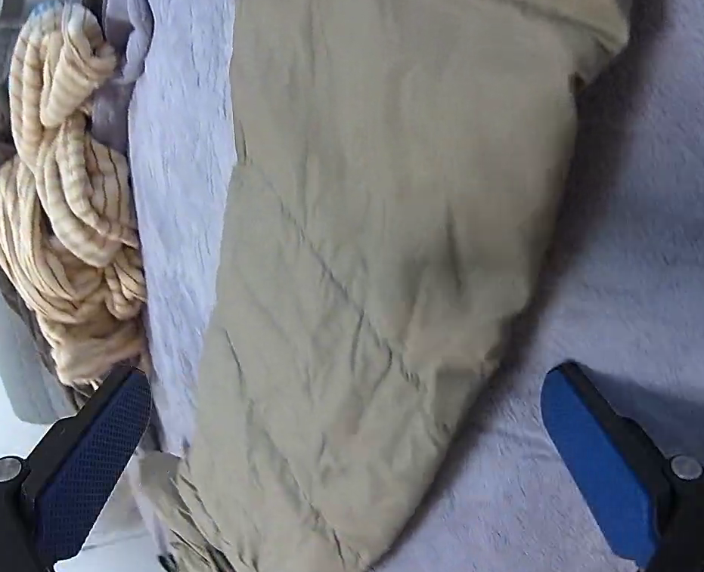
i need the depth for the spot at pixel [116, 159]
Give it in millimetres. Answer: I'd say 496 millimetres.
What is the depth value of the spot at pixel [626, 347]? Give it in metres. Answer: Looks like 0.094 metres.
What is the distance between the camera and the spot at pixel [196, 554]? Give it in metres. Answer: Estimated at 0.453 metres.
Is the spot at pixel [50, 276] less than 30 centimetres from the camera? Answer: no
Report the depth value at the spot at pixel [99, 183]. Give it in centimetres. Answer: That's 48.4 centimetres.
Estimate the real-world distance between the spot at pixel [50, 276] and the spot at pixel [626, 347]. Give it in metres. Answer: 0.645 metres or so.
